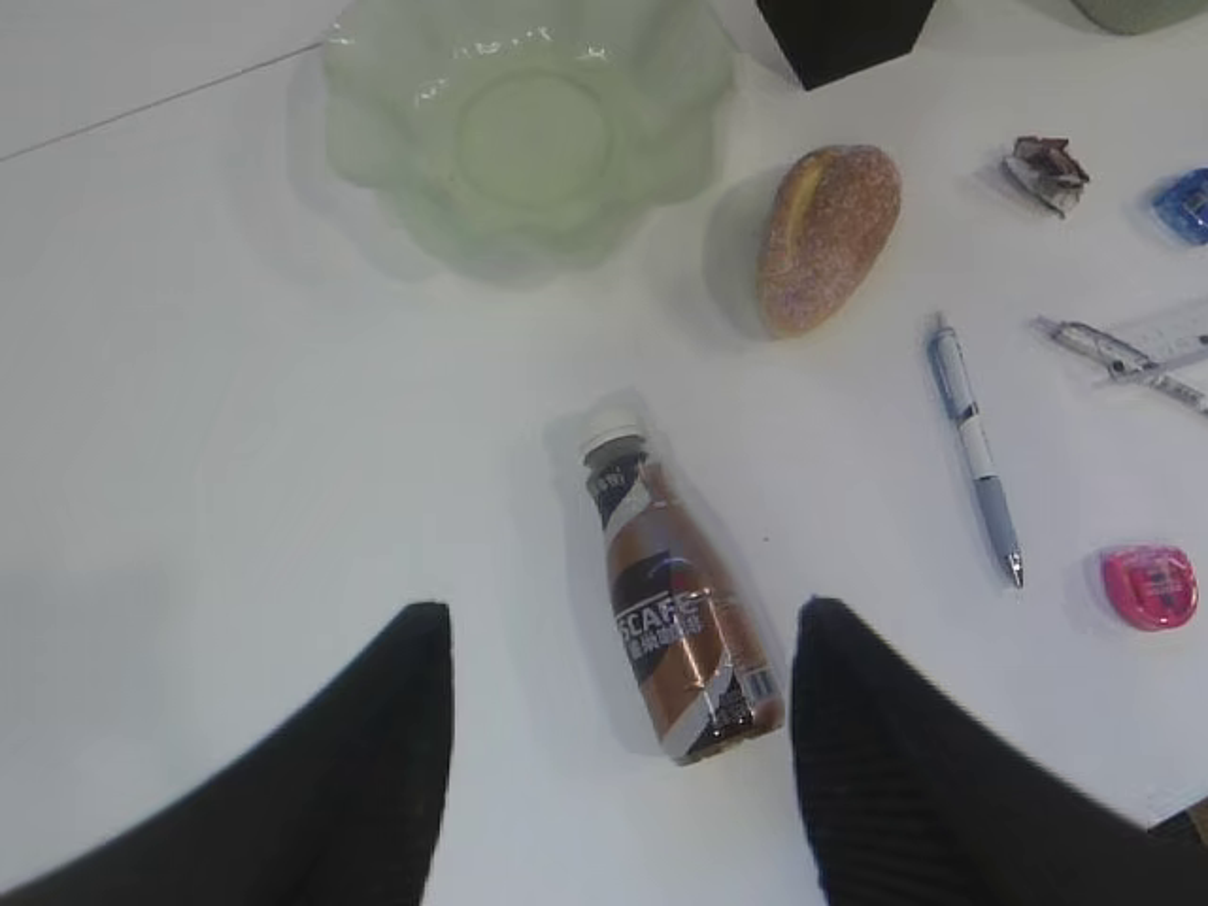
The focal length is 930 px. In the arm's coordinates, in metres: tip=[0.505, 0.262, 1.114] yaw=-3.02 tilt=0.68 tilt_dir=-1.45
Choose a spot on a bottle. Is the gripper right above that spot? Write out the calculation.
Bottle: pixel (686, 627)
Spot straight below the gripper: (610, 708)
Gap right in the picture ≈ 0.032 m
Gap up in the picture ≈ 0.033 m
Picture right, in the arm's axes = (cos(yaw), sin(yaw)) = (cos(-3.02), sin(-3.02)) = (-0.993, -0.121)
Picture up, in the arm's axes = (-sin(yaw), cos(yaw)) = (0.121, -0.993)
Move = gap right · picture right + gap up · picture up = 0.032 · (-0.993, -0.121) + 0.033 · (0.121, -0.993) = (-0.028, -0.037) m
Target = tip + move = (0.505, 0.262) + (-0.028, -0.037) = (0.477, 0.225) m
Distance to move = √((-0.028)² + (-0.037)²) = 0.046 m
Lined up (within 0.02 m)? 0.046 ≥ 0.02, so no
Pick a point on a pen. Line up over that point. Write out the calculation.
Pen: pixel (946, 348)
Spot straight below the gripper: (610, 708)
Gap right in the picture ≈ 0.176 m
Gap up in the picture ≈ 0.183 m
Picture right, in the arm's axes = (cos(yaw), sin(yaw)) = (cos(-3.02), sin(-3.02)) = (-0.993, -0.121)
Picture up, in the arm's axes = (-sin(yaw), cos(yaw)) = (0.121, -0.993)
Move = gap right · picture right + gap up · picture up = 0.176 · (-0.993, -0.121) + 0.183 · (0.121, -0.993) = (-0.153, -0.203) m
Target = tip + move = (0.505, 0.262) + (-0.153, -0.203) = (0.352, 0.059) m
Distance to move = √((-0.153)² + (-0.203)²) = 0.254 m
Lined up already (within 0.02 m)? 0.254 ≥ 0.02, so no
